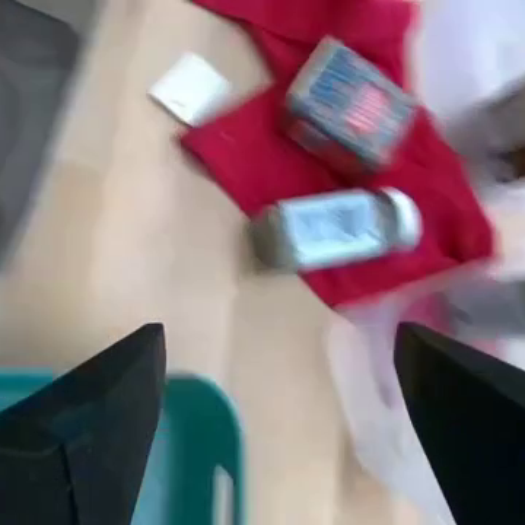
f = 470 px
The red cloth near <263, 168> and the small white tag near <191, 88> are 77 millimeters apart.
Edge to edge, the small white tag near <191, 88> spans 43 millimeters.
